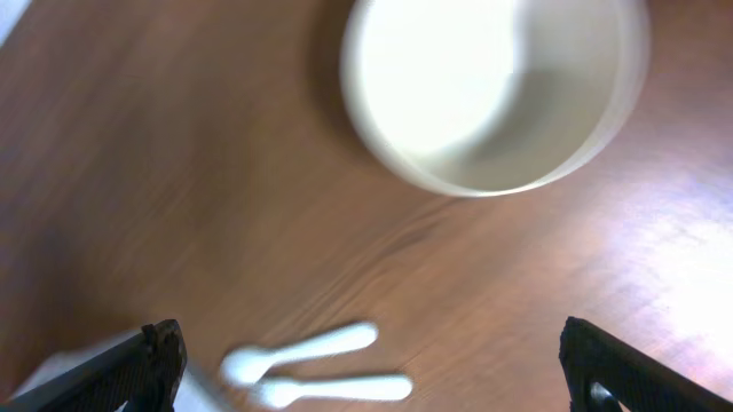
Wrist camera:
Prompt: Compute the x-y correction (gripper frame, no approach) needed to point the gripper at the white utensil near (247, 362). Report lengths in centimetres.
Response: The gripper should go 11.4 cm to the left and 21.8 cm down.

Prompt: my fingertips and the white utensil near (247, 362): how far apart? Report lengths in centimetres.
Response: 31.2 cm in a straight line.

